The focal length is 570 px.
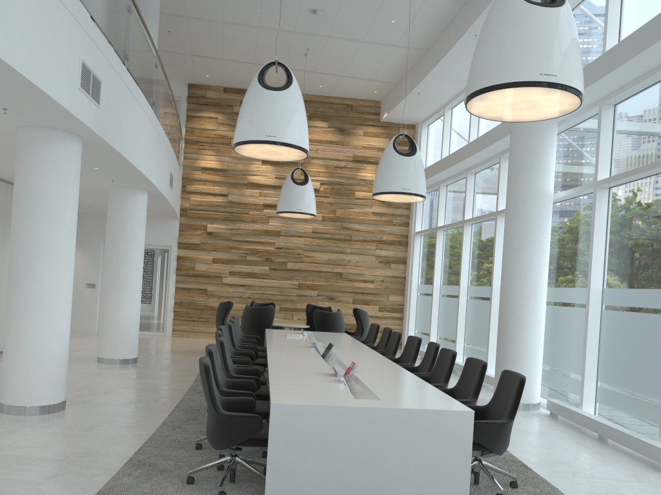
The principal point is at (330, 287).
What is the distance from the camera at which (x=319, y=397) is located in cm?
434

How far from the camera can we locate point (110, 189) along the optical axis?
32.8ft

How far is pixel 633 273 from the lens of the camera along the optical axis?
6872mm

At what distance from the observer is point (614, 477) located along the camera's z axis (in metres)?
5.26

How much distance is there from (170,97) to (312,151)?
16.5 feet

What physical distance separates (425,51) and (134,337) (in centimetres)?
826

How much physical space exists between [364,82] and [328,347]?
8844mm

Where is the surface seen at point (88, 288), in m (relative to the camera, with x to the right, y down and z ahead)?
(-6.32, 0.03, 14.92)

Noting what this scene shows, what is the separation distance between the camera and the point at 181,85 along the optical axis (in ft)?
49.5

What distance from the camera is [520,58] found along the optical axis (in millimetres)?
4054

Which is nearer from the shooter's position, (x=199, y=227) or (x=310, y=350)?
(x=310, y=350)

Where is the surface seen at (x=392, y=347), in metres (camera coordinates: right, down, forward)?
(0.93, 0.92, 8.64)

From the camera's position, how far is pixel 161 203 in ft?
39.1

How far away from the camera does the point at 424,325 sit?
14.6 meters

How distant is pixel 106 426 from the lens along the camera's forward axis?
19.4 ft

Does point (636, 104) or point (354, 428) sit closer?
point (354, 428)

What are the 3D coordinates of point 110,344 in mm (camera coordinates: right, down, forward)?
(-3800, 994, 9897)

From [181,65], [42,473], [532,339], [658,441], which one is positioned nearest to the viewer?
[42,473]

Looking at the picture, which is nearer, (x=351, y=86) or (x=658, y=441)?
(x=658, y=441)

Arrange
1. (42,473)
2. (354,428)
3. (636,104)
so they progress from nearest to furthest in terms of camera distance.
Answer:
1. (354,428)
2. (42,473)
3. (636,104)

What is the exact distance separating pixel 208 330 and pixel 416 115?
7.80 metres

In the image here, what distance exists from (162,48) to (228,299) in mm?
6248

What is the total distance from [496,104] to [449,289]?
29.5 feet
